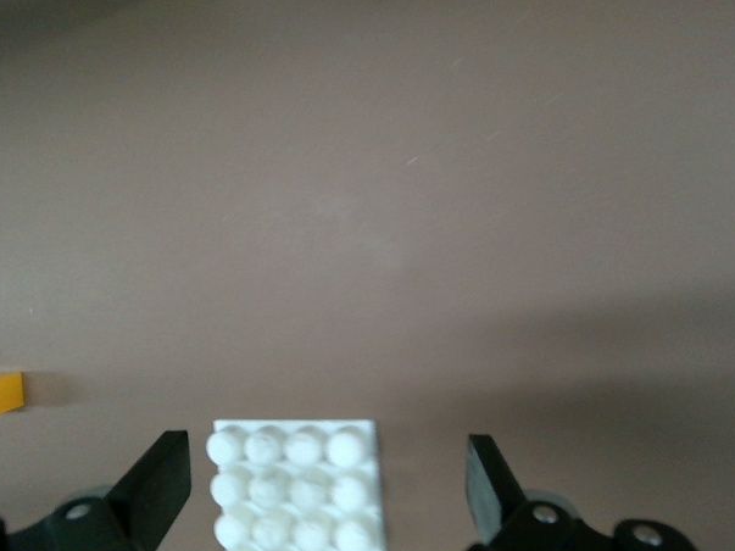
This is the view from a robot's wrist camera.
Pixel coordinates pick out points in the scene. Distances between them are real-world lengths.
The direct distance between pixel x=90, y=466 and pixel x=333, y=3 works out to 423 millimetres.
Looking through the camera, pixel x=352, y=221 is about 333 millimetres away.
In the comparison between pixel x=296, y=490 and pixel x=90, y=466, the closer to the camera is pixel x=296, y=490.
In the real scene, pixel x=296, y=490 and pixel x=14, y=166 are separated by 374 millimetres, point to point.
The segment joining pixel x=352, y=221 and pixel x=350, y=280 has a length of 42 millimetres.
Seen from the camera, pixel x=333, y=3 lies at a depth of 332 millimetres.
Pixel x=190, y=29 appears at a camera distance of 364 millimetres.
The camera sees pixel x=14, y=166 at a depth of 414 millimetres.
